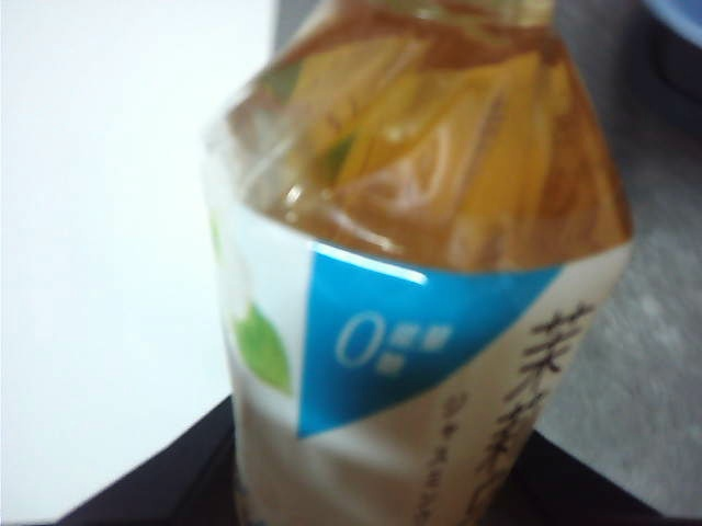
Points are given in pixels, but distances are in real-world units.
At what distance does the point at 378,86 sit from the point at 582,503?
26.7cm

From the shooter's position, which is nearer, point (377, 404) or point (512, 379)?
point (377, 404)

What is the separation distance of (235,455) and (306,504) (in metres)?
0.029

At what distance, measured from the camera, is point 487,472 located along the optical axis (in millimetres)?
91

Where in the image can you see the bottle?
[428,275]

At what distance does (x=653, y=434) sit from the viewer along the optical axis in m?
0.238

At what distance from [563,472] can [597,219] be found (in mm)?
197

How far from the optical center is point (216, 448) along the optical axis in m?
0.086

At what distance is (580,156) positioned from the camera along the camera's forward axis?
0.255 metres

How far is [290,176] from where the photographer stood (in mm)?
288

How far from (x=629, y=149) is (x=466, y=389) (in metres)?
0.187

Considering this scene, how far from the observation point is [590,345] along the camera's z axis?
261 mm

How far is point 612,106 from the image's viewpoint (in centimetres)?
24.4

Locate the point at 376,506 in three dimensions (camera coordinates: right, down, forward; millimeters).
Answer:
(2, 32, 67)

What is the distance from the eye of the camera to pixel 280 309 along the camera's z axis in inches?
7.77

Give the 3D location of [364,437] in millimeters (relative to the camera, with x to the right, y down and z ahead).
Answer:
(1, 22, 63)

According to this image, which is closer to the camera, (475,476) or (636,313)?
(475,476)

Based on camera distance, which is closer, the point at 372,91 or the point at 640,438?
the point at 640,438
